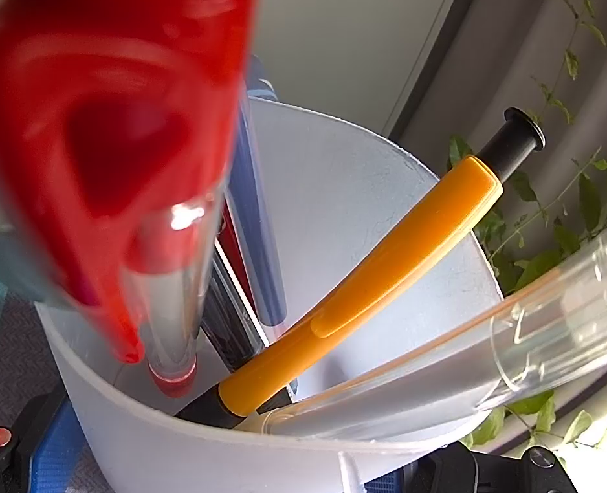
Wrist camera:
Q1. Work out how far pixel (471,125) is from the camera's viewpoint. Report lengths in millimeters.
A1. 657

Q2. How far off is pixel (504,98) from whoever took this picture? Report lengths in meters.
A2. 0.578

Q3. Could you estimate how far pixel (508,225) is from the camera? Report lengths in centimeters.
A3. 45.3

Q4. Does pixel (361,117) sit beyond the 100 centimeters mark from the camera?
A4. Nope.

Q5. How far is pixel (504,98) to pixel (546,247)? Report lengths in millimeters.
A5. 280

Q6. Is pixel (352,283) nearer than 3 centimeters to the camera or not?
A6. Nope.

